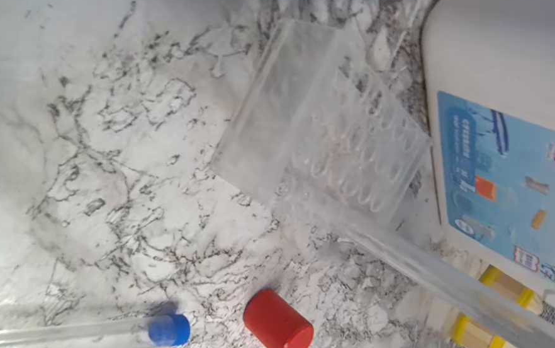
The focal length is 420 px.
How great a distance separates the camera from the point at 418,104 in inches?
13.34

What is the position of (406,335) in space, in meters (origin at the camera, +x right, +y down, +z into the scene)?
(0.153, 0.190, 0.565)

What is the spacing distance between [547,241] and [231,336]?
0.243m

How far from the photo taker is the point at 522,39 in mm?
257

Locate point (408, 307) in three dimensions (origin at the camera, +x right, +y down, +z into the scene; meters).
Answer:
(0.143, 0.145, 0.525)

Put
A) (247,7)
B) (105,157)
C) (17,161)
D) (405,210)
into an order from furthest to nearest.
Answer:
1. (405,210)
2. (247,7)
3. (105,157)
4. (17,161)

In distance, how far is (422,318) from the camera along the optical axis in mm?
585

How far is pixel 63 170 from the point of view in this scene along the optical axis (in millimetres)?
147

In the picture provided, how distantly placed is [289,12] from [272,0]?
0.014 meters

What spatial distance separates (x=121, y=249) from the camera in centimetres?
18.2

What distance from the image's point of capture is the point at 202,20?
6.72 inches

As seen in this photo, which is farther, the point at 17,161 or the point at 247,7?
the point at 247,7

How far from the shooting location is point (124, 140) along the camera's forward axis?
16.3cm

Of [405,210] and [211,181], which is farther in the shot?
[405,210]

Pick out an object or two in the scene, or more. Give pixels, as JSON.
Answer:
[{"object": "clear rack", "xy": [326, 133]}]

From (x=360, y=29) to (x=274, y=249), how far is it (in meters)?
0.131

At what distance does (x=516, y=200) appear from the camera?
344 millimetres

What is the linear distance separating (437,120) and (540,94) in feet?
0.270
